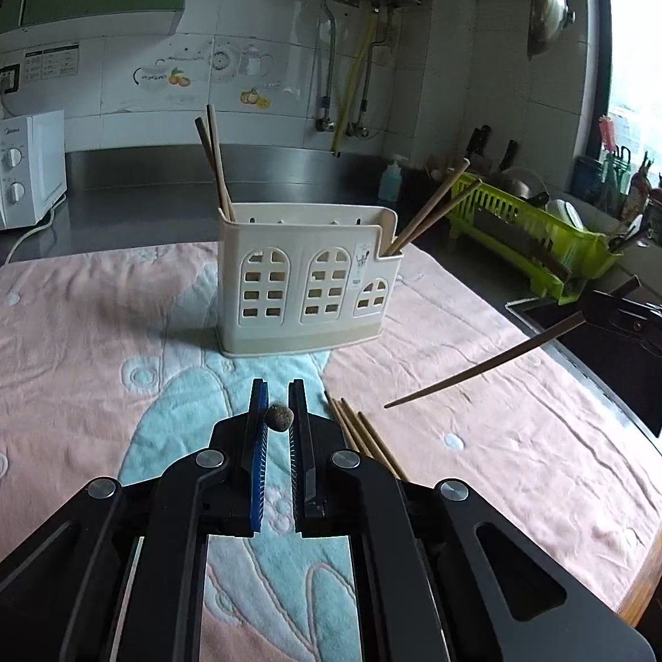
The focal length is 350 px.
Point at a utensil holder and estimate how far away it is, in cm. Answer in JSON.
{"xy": [306, 291], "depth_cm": 33.7}
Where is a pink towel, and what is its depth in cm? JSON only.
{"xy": [60, 343], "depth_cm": 33.2}
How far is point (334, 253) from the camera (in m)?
0.322
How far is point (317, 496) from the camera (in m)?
0.064
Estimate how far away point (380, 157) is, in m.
1.207
